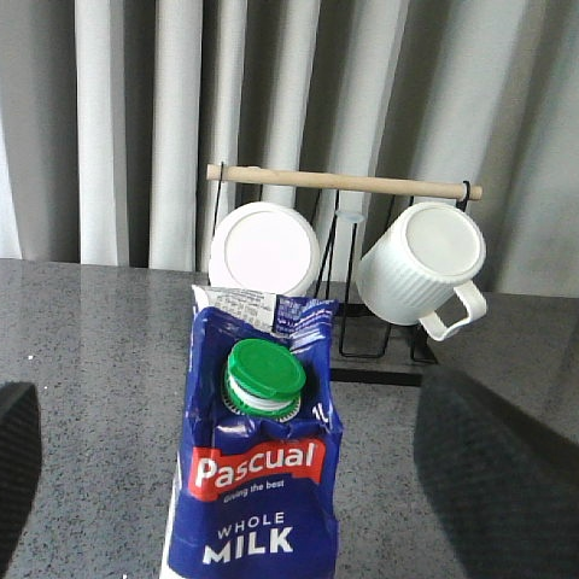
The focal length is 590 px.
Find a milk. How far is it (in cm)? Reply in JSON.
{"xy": [259, 484], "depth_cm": 22.2}
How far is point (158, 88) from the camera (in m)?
0.618
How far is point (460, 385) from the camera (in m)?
0.091
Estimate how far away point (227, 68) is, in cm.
59.8
